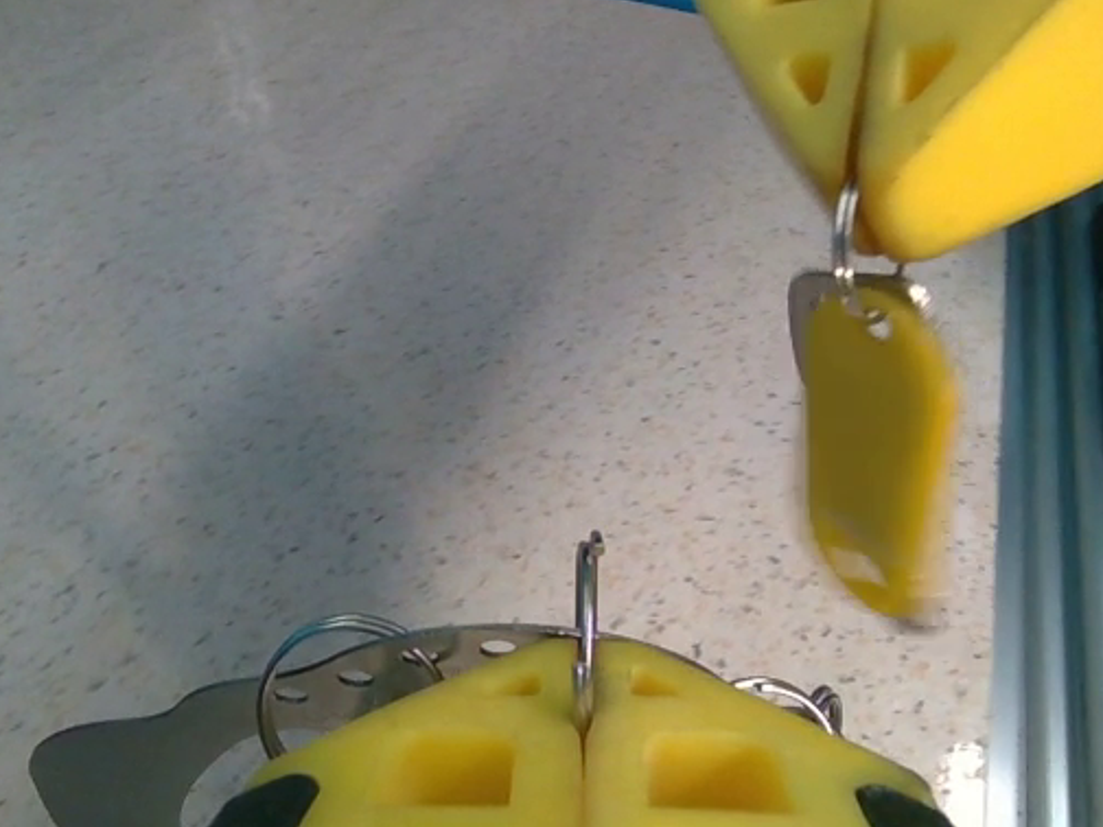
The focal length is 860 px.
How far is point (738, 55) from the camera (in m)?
0.097
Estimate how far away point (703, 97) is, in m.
0.538
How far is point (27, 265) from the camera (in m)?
0.408
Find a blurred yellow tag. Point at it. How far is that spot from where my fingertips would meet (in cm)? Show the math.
Where the fingertips would meet: at (584, 692), depth ≈ 9.3 cm
Blurred yellow tag: at (880, 449), depth ≈ 9.4 cm
Forward = object depth - fingertip depth = 9.4 - 9.3 = 0.1 cm
Right of the fingertips ≈ 3.3 cm
Down from the fingertips ≈ -2.6 cm
Straight-line distance = √(forward² + right² + down²) = √(0.1² + 3.3² + (-2.6)²) = 4.2 cm
